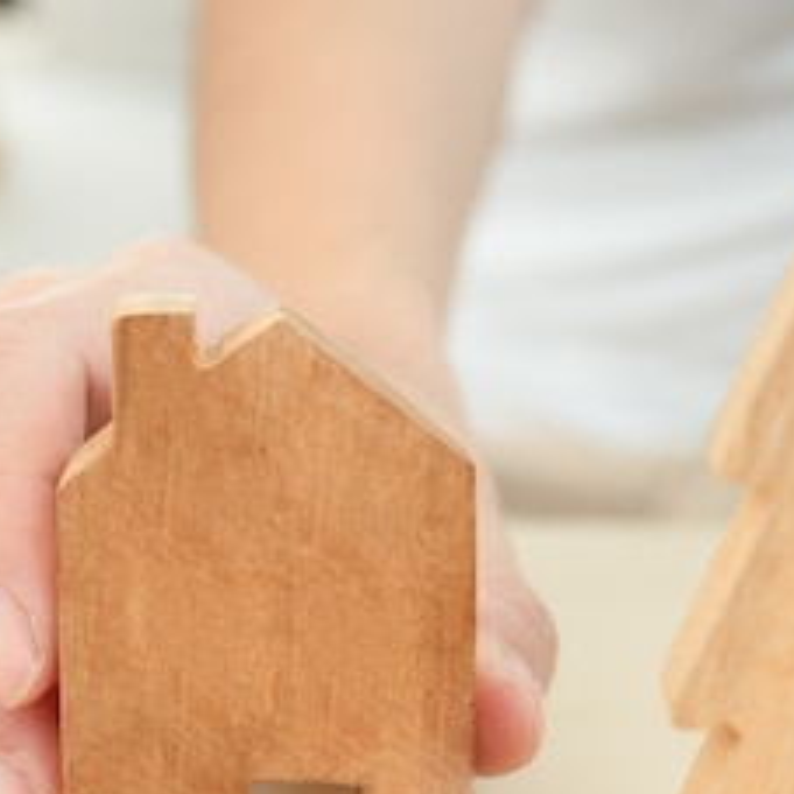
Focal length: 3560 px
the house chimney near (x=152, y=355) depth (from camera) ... 0.523 m.
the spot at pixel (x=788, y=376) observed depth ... 0.486 m.
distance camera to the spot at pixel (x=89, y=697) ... 0.539 m.
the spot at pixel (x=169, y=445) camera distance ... 0.526 m.
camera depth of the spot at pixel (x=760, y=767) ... 0.497 m.
